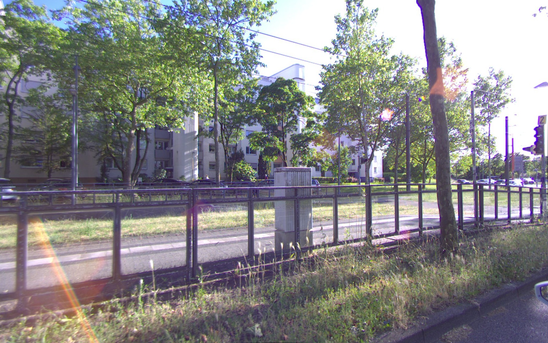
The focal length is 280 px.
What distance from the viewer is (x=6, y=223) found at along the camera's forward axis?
27.5ft

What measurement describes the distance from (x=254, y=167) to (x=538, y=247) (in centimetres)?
4615

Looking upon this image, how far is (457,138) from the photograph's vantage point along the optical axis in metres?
42.9

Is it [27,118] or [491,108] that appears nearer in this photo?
[491,108]

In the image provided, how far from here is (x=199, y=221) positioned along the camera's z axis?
8.45 meters

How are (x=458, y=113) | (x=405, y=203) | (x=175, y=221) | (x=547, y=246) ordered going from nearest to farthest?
(x=547, y=246)
(x=175, y=221)
(x=405, y=203)
(x=458, y=113)

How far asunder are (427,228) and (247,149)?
44727mm

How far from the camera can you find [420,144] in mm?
49175

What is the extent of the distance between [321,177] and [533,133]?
42.2 meters

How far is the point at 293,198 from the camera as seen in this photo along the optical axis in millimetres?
3778

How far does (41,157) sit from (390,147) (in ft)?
151

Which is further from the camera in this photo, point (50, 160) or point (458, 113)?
point (458, 113)

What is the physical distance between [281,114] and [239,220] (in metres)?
34.1

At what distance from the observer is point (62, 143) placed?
29.9 meters

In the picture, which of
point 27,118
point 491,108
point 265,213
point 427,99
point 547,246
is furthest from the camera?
point 27,118

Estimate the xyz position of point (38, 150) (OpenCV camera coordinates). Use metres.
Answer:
(-24.03, -2.26, 28.48)

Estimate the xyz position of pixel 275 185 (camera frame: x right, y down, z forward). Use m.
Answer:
(-0.01, 0.17, 4.02)

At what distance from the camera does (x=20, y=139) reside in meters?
31.6

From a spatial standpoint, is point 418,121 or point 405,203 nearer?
point 405,203

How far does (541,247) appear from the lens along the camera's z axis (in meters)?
4.99

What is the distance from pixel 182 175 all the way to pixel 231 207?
91.7ft

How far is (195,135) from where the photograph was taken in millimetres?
37464

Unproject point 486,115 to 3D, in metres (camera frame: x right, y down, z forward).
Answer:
(22.53, -5.94, 30.08)
